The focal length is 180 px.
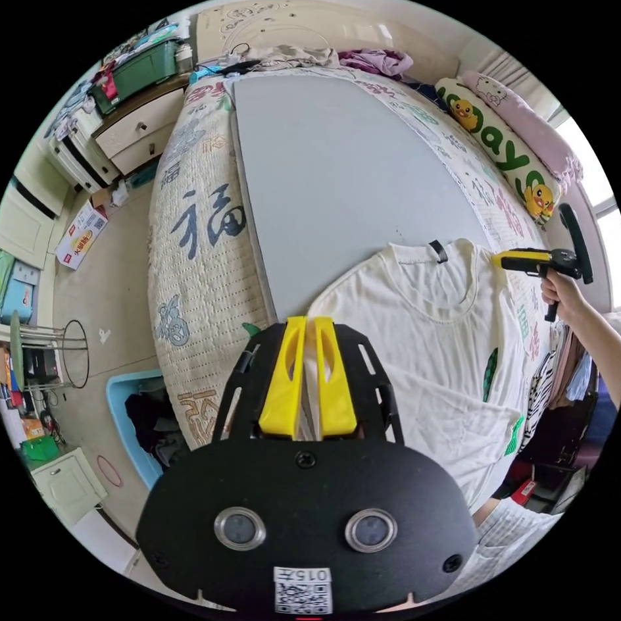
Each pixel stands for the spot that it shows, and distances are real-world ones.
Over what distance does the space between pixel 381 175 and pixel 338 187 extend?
0.080 metres

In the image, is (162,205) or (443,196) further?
(443,196)

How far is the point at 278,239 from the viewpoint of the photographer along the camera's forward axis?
0.168 meters

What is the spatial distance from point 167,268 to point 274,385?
0.198m

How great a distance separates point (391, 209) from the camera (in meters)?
0.197

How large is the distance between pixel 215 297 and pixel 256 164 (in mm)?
168

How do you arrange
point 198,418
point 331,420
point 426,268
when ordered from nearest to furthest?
1. point 331,420
2. point 198,418
3. point 426,268

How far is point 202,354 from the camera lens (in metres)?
0.163

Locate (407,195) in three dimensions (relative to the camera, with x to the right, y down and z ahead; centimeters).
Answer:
(13.5, -16.1, 20.7)

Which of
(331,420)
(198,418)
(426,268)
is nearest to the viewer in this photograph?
(331,420)

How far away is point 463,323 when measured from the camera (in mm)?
189

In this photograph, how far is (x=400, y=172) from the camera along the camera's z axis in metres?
0.216

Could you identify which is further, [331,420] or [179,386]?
[179,386]

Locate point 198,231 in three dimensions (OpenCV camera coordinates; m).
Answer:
(-0.130, -0.092, 0.180)

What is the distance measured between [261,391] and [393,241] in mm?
197

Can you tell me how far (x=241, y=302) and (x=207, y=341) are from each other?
5.2cm

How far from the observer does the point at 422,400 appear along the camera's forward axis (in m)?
0.165

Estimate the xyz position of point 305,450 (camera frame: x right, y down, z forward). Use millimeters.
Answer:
(-1, 43, 47)

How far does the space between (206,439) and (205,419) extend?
0.025m

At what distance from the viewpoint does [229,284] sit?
17.5 cm

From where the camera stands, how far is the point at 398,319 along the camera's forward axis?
0.174 m

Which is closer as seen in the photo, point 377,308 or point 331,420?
point 331,420

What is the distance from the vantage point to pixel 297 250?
0.555 ft
